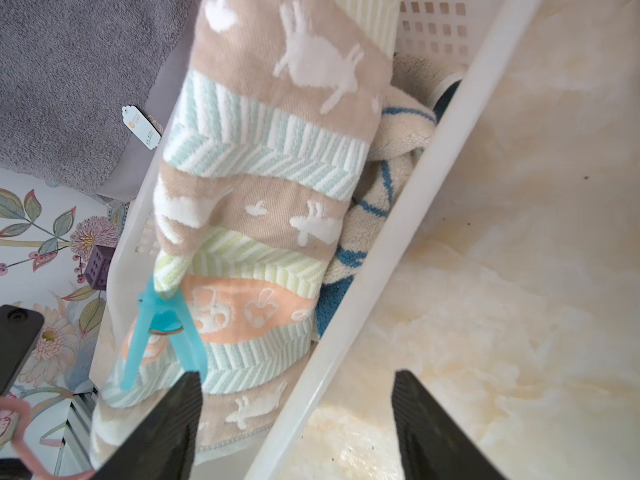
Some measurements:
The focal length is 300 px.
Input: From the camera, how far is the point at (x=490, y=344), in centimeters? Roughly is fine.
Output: ~20 cm
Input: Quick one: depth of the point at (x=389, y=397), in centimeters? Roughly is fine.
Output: ~23 cm
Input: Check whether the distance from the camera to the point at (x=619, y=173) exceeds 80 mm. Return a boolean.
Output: true
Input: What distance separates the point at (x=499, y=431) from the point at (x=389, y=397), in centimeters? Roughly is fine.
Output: ~7 cm
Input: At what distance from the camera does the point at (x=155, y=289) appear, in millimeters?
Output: ~123 mm
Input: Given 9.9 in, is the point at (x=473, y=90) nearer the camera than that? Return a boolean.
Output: true
